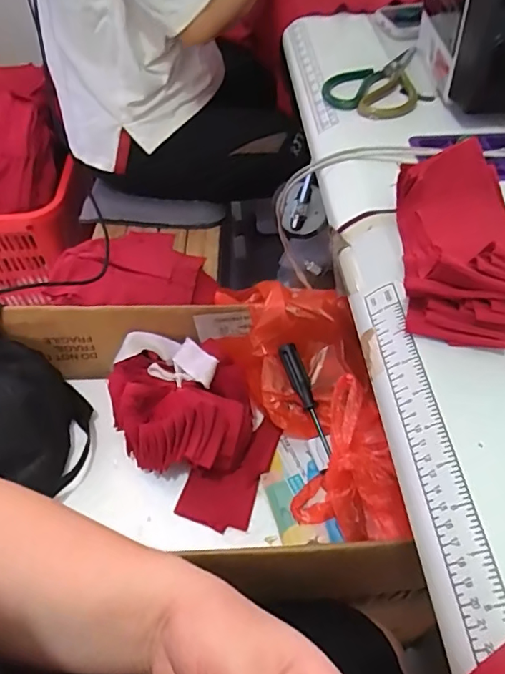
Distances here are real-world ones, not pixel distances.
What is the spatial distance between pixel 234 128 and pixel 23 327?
483 mm

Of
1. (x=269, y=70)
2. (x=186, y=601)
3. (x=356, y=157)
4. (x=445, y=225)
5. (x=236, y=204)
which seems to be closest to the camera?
(x=186, y=601)

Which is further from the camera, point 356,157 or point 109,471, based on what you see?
point 109,471

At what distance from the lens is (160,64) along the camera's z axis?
0.799m

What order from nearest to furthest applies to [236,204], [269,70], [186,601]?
[186,601], [269,70], [236,204]

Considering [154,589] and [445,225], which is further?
[445,225]

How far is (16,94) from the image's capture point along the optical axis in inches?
43.28

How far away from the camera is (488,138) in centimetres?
51.2

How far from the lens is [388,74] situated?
599 mm

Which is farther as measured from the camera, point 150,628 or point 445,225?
point 445,225

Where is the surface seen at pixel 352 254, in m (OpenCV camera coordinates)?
(0.085, -0.071, 0.440)

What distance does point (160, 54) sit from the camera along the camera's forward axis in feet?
2.581

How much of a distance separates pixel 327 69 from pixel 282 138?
0.917ft

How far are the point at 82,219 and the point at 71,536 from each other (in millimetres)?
753

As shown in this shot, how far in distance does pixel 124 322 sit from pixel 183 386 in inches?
4.69

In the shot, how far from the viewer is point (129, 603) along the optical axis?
0.882 feet

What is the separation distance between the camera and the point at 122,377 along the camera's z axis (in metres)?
0.623

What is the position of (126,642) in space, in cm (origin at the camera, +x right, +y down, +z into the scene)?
(-6.5, 15.7, 26.5)

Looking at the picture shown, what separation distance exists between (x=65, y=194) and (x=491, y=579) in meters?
1.033

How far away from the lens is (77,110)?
0.857 m

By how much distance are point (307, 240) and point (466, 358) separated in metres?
0.505

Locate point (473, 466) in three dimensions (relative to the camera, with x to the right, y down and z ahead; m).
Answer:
(0.126, 0.074, 0.295)

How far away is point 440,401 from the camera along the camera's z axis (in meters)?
0.322
